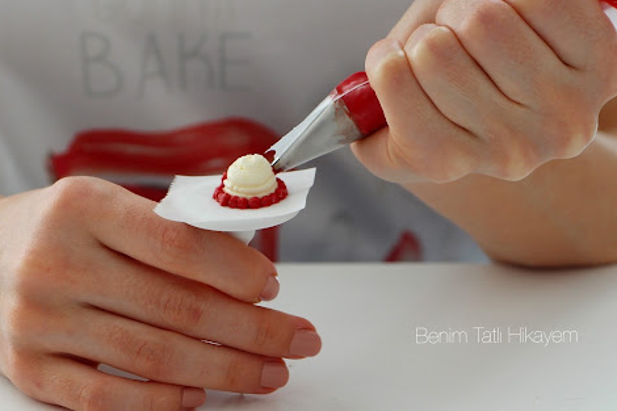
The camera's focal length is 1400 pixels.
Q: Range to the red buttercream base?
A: ~46.0 centimetres.
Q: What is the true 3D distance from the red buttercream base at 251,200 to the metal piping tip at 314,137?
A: ~3.2 centimetres.
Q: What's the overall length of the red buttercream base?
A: ~2.4 centimetres.
